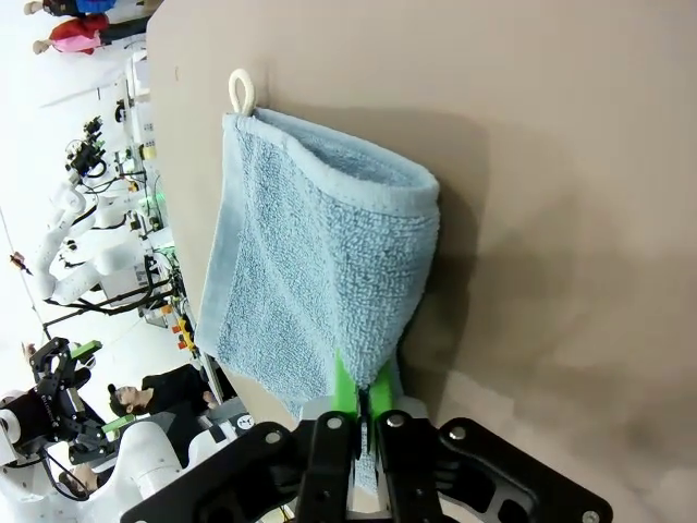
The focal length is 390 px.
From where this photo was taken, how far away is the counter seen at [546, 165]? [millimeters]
About 91 mm.
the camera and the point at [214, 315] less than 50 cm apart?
yes
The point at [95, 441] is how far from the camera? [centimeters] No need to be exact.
36 cm or so.
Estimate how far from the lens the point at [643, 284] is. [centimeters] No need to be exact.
It's about 8 cm away.
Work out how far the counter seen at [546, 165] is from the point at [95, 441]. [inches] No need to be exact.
Straight line: 20 in.
